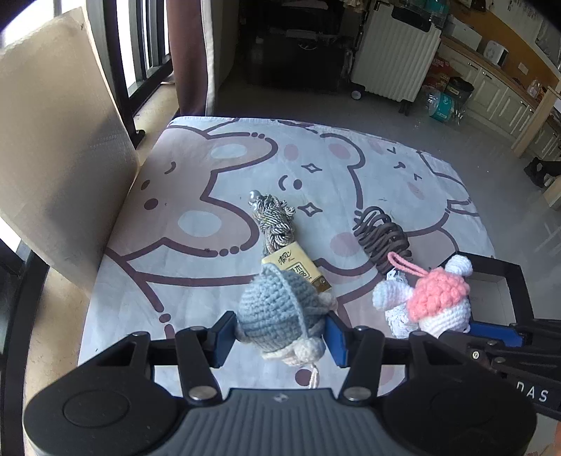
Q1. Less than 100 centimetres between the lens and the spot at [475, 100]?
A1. no

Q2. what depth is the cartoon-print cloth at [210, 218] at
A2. about 37.3 centimetres

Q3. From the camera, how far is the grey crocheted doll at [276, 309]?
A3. about 12.3 centimetres

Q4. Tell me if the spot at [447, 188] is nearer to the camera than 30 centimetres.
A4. no

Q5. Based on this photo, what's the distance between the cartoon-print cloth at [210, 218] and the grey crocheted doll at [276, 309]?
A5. about 28.1 centimetres

